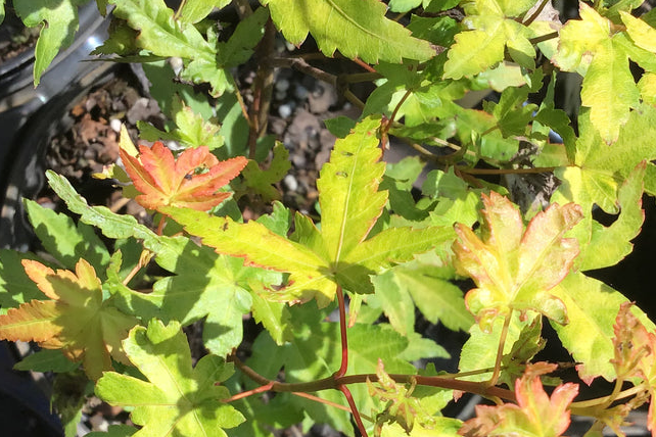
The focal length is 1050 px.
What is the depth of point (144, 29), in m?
0.30
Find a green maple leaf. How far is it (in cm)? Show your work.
Location: (336, 229)
Endpoints: (211, 247), (449, 229)
Size in pixels = √((449 - 211)² + (247 - 229)²) = 239 px
Actual size ≈ 5.8 cm
Distance = focal length × actual size / size in pixels = 1050 × 5.8 / 239 = 25.5 cm
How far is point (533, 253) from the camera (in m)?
0.26
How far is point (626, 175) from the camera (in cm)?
28.3
